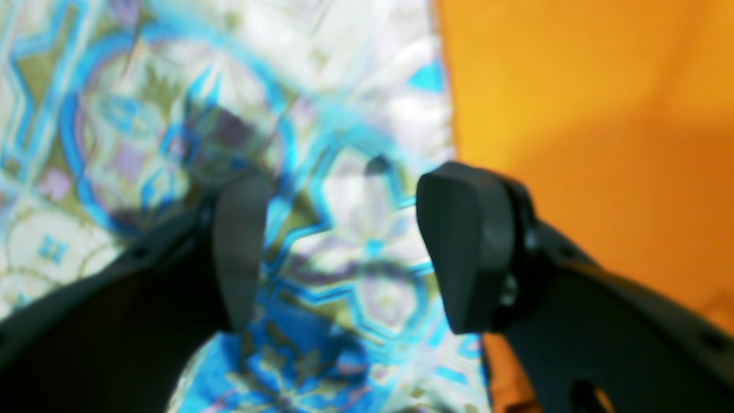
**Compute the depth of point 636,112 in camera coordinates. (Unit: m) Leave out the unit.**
0.171

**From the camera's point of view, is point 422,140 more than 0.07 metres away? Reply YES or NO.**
YES.

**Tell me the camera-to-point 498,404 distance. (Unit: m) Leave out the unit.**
0.205

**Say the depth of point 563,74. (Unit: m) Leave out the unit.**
0.163

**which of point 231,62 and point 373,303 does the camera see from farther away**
point 373,303

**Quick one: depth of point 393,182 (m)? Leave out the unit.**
0.166

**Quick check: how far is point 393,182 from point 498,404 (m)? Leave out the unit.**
0.136

